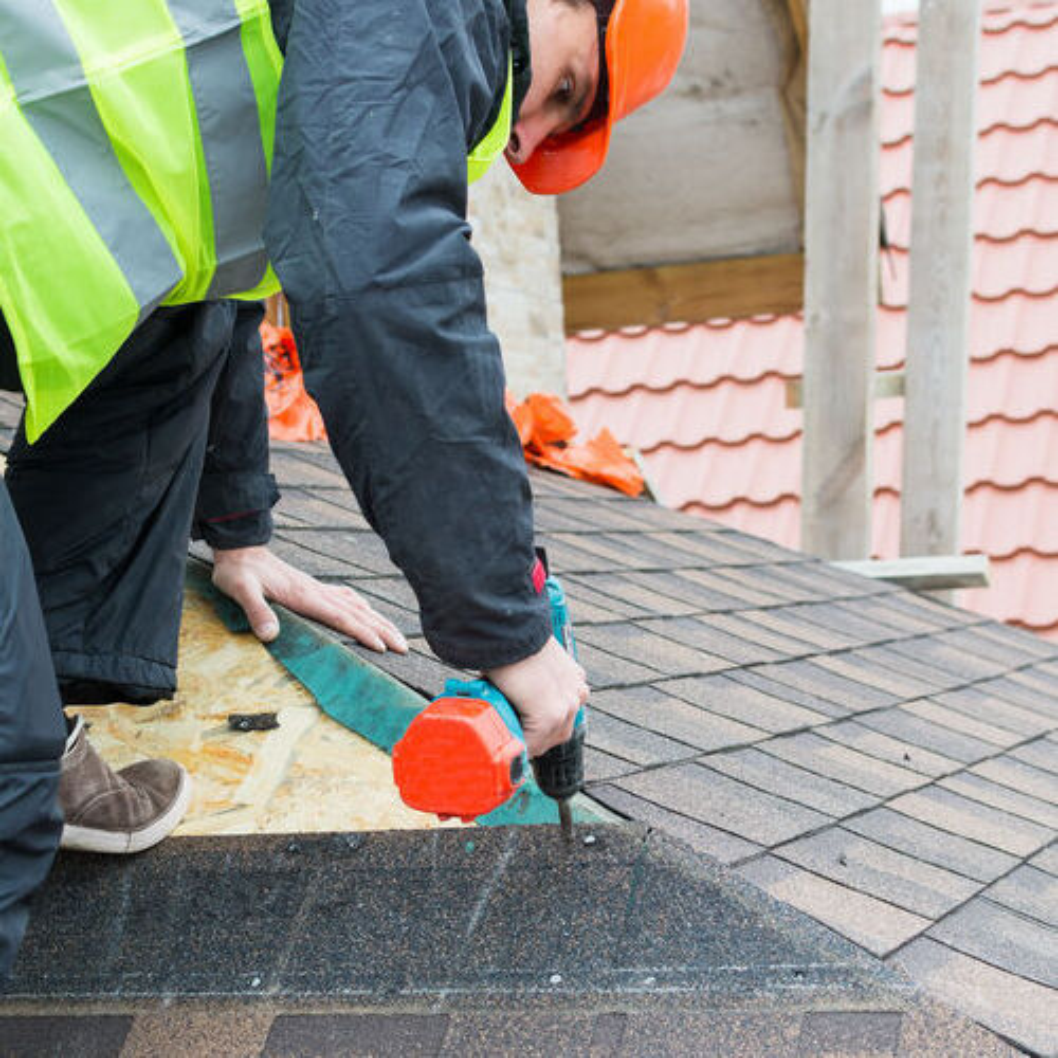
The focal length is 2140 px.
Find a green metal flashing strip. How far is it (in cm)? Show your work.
Position in the image: (365, 695)
Opposite edges: (187, 576), (593, 822)
Size in the image = sqrt((593 - 187)**2 + (822 - 576)**2) = 475 px
True size ~ 50.9 cm
Depth = focal length * true size / size in the image = 2140 * 50.9 / 475 = 229.3 cm
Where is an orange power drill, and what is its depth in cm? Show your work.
Position in the image: (485, 745)
Opposite edges: (411, 807), (574, 654)
Size in the image = sqrt((574 - 411)**2 + (807 - 654)**2) = 224 px
True size ~ 19.4 cm
Depth = focal length * true size / size in the image = 2140 * 19.4 / 224 = 185.3 cm
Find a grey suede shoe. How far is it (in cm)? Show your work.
Position in the image: (117, 800)
Opposite edges: (60, 788), (185, 811)
Size in the image = sqrt((185 - 60)**2 + (811 - 788)**2) = 127 px
True size ~ 12.6 cm
Depth = focal length * true size / size in the image = 2140 * 12.6 / 127 = 212.3 cm
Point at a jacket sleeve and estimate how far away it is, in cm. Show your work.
Position in the image: (238, 447)
Opposite edges: (229, 549), (248, 301)
Size in the image = sqrt((248 - 229)**2 + (549 - 301)**2) = 249 px
True size ~ 29.1 cm
Depth = focal length * true size / size in the image = 2140 * 29.1 / 249 = 250.1 cm
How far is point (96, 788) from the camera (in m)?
2.122
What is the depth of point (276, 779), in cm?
221.7
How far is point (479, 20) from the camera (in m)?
1.796
